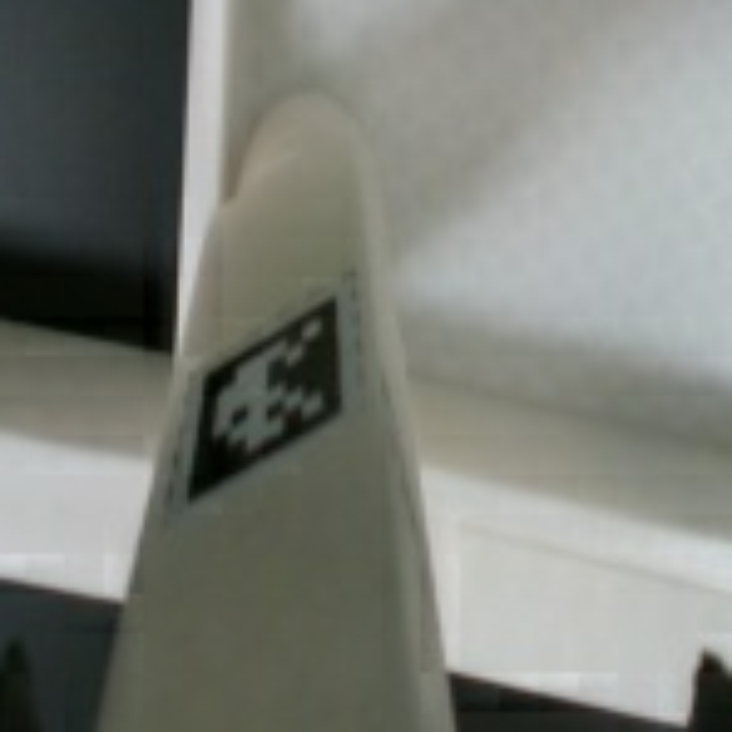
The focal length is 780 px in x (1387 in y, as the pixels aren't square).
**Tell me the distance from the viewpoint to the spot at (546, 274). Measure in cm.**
18.3

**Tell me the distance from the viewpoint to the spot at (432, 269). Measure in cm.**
18.2

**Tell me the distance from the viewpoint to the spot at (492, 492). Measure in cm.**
16.7

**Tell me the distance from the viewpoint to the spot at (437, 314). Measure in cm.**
18.4

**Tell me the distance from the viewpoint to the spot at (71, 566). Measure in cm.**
16.9

